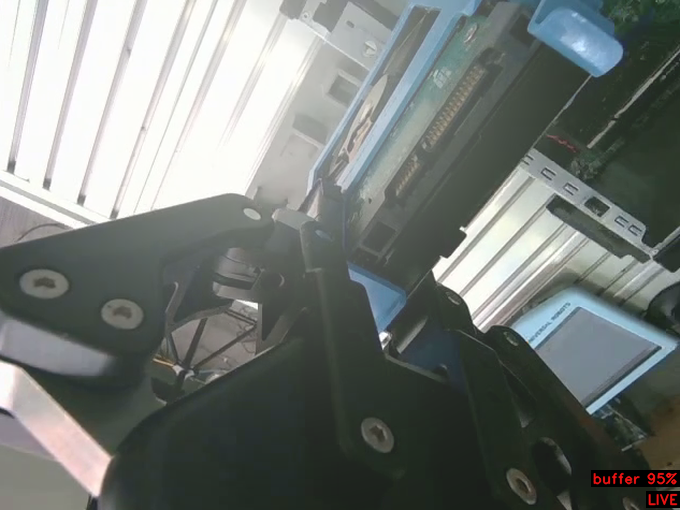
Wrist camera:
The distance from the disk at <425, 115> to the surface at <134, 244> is 8.3 centimetres.
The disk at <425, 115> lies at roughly 12.0 centimetres from the camera.
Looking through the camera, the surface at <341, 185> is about 16.2 centimetres away.
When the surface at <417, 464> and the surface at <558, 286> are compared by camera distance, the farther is the surface at <558, 286>.
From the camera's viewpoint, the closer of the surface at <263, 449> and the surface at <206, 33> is the surface at <263, 449>.
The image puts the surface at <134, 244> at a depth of 8.1 centimetres.
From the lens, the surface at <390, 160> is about 13.1 centimetres away.
